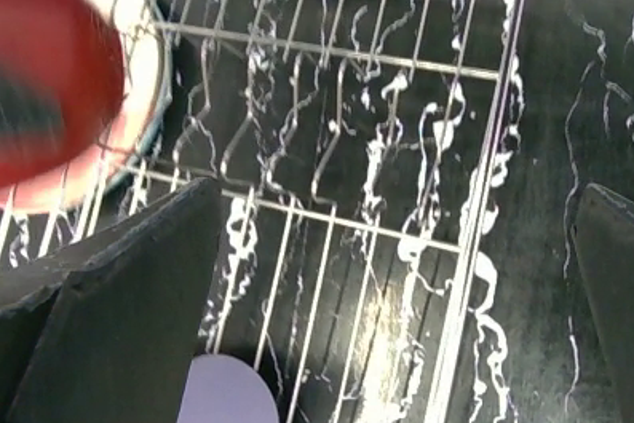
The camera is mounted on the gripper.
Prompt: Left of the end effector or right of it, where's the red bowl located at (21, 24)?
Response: Left

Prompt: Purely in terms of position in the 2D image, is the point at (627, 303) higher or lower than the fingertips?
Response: Lower

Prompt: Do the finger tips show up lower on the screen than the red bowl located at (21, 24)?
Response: Yes

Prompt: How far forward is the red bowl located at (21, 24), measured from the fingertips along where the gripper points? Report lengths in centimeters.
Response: Approx. 10.1 centimeters

